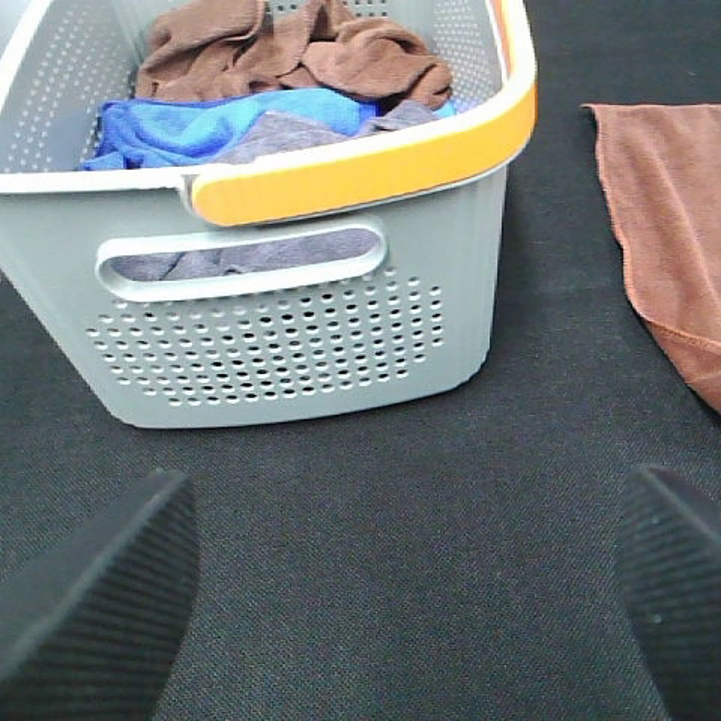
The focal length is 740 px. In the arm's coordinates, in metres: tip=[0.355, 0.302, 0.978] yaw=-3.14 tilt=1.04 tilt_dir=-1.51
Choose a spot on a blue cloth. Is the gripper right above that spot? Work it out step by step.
Blue cloth: at (146, 134)
Where the gripper would land: below the picture
Error right in the picture ~ -0.179 m
Error up in the picture ~ 0.347 m
Picture right, in the arm's axes = (cos(yaw), sin(yaw)) = (cos(-3.14), sin(-3.14)) = (-1.000, -0.002)
Picture up, in the arm's axes = (-sin(yaw), cos(yaw)) = (0.002, -1.000)
Move = error right * picture right + error up * picture up = -0.179 * (-1.000, -0.002) + 0.347 * (0.002, -1.000) = (0.180, -0.347) m
Goal = tip + move = (0.355, 0.302) + (0.180, -0.347) = (0.535, -0.045) m
Length of the move = sqrt(0.180**2 + (-0.347)**2) = 0.391 m
Lined up (within 0.02 m)? 0.391 >= 0.02, so no
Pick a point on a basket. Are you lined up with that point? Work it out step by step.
Basket: at (380, 326)
Where the gripper would land: below the picture
Error right in the picture ~ -0.024 m
Error up in the picture ~ 0.181 m
Picture right, in the arm's axes = (cos(yaw), sin(yaw)) = (cos(-3.14), sin(-3.14)) = (-1.000, -0.002)
Picture up, in the arm's axes = (-sin(yaw), cos(yaw)) = (0.002, -1.000)
Move = error right * picture right + error up * picture up = -0.024 * (-1.000, -0.002) + 0.181 * (0.002, -1.000) = (0.024, -0.181) m
Goal = tip + move = (0.355, 0.302) + (0.024, -0.181) = (0.379, 0.121) m
Length of the move = sqrt(0.024**2 + (-0.181)**2) = 0.183 m
Lined up (within 0.02 m)? 0.183 >= 0.02, so no
